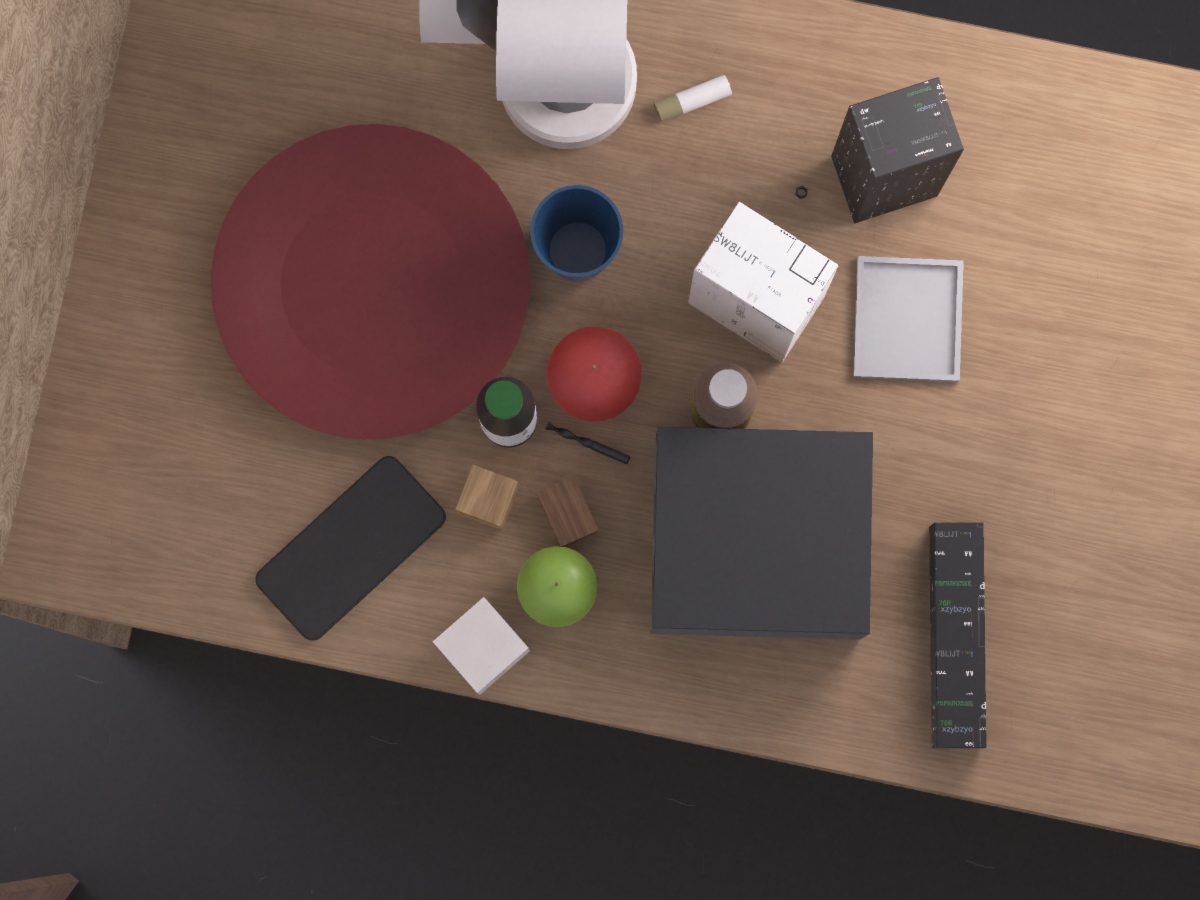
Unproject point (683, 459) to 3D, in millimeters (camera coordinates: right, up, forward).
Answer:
(68, -8, 2544)

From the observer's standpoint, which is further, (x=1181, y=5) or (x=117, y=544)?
(x=1181, y=5)

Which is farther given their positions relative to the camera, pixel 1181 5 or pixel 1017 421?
pixel 1181 5

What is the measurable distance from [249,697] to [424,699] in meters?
0.19

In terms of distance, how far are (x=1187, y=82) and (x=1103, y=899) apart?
1040mm

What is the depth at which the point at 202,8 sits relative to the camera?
8.802ft

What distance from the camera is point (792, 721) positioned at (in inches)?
103.02

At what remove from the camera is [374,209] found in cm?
266.0

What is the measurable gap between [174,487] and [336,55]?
0.39m

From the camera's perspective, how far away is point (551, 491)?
8.573 ft

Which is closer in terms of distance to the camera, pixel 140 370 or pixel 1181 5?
pixel 140 370

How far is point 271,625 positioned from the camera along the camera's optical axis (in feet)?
8.61

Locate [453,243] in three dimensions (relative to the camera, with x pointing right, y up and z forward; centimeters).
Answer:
(-12.4, 17.5, 265.6)

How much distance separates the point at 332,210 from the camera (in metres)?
2.66

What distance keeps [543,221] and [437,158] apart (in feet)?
0.39

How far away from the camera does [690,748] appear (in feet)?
11.03

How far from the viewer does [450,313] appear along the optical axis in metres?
2.65
